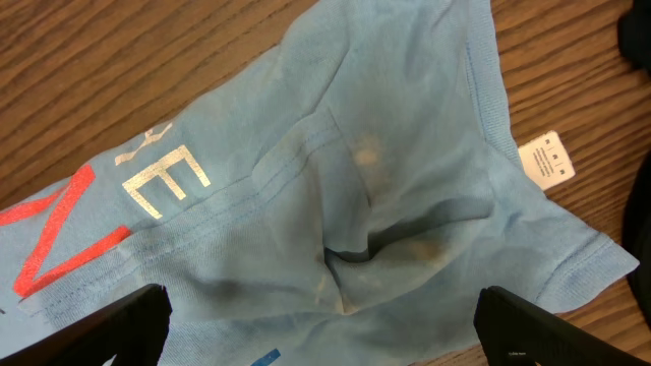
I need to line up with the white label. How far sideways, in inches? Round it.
Right 4 inches.
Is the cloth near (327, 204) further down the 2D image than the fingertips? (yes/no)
No.
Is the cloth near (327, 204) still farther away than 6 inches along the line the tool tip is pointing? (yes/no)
No.
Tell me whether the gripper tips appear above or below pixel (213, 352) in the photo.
Above.
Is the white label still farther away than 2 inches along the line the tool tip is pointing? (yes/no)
Yes.
